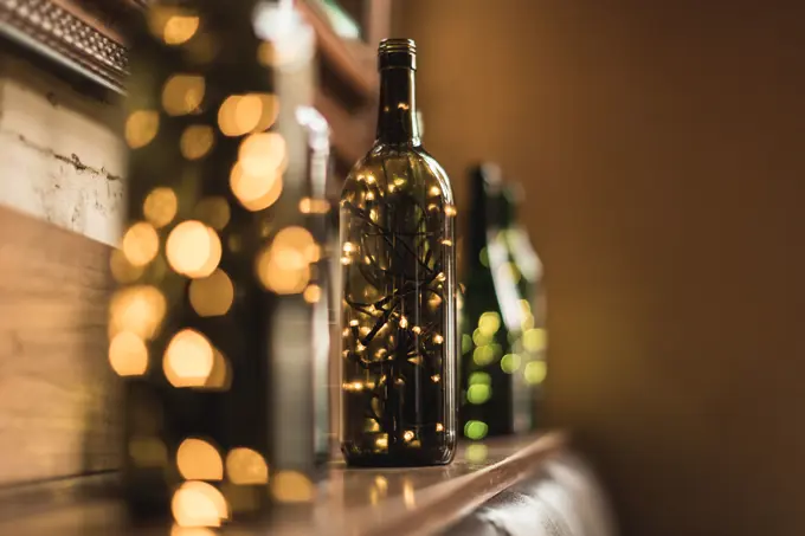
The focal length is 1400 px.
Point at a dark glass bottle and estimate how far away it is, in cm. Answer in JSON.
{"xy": [397, 288], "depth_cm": 97.7}
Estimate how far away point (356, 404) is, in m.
0.98
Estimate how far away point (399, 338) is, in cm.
97.0
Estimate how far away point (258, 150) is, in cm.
75.2
